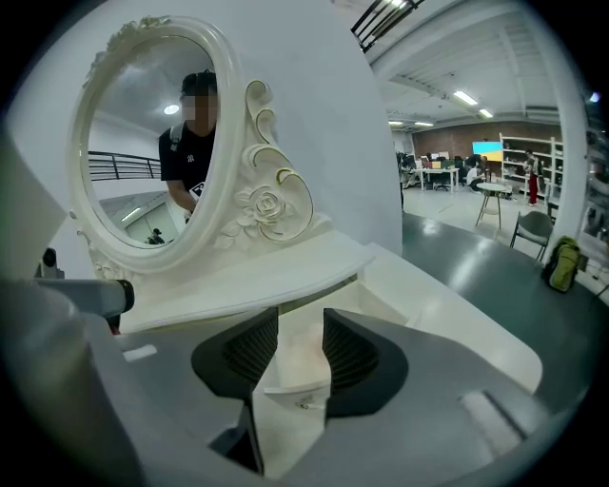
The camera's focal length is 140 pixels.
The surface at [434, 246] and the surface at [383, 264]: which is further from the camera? the surface at [434, 246]
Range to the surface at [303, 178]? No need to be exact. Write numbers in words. two hundred fifty-two millimetres
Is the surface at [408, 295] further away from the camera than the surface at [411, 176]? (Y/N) N
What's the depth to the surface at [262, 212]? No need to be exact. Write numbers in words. two hundred forty-six millimetres
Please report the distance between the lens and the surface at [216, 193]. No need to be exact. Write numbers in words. two hundred twenty-two millimetres
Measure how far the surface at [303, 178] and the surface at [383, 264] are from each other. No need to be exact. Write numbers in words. two hundred thirty-eight millimetres
